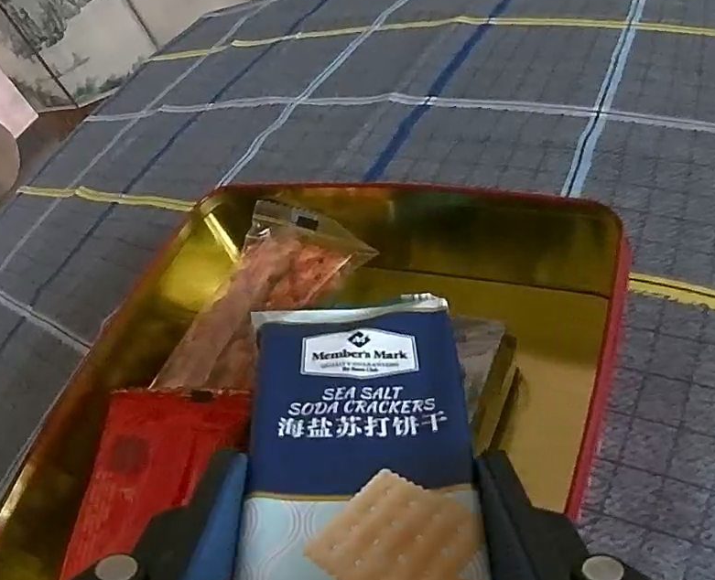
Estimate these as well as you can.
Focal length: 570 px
Find out if pixel column 417, row 513 is farther than 9 inches from the camera
Yes or no? -> no
Say the depth of the red packet at column 131, row 476. (Unit: inches) No need to be exact. Reply in plain English. -> I'd estimate 7 inches.
Give me the range from the camera to pixel column 432, row 158. (Unit: inches) No need to be exact. Reply in plain English. -> 11 inches.
Check whether the distance from the camera to pixel column 107, row 9 exceeds 30 inches. Yes or no? -> yes
